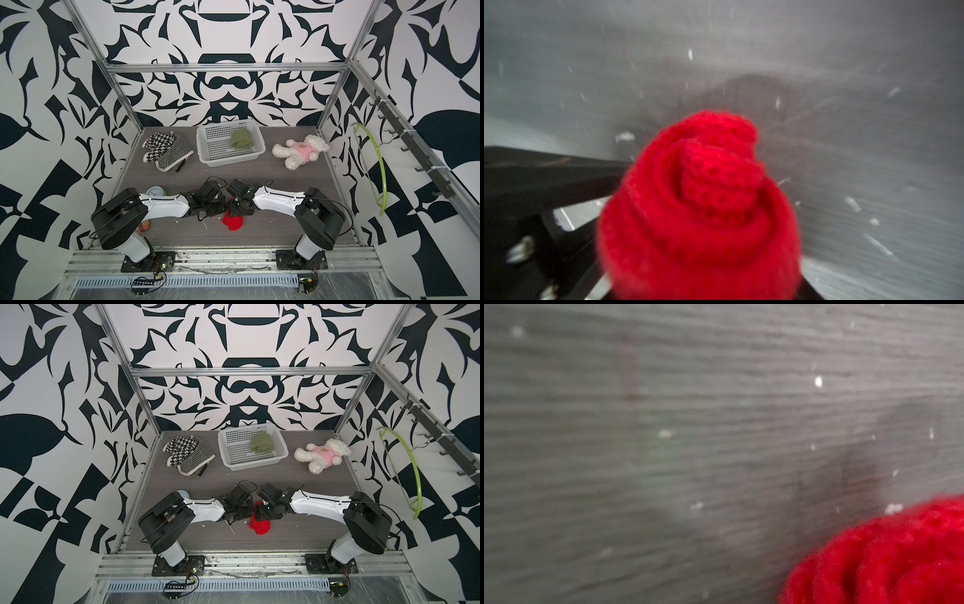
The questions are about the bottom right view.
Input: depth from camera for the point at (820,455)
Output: 8.4 cm
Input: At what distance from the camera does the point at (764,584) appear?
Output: 8.7 cm
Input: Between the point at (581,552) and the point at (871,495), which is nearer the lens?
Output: The point at (581,552)
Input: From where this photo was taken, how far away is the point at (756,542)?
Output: 8.3 cm
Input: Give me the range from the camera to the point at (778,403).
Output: 7.6 cm
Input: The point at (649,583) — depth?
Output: 7.4 cm
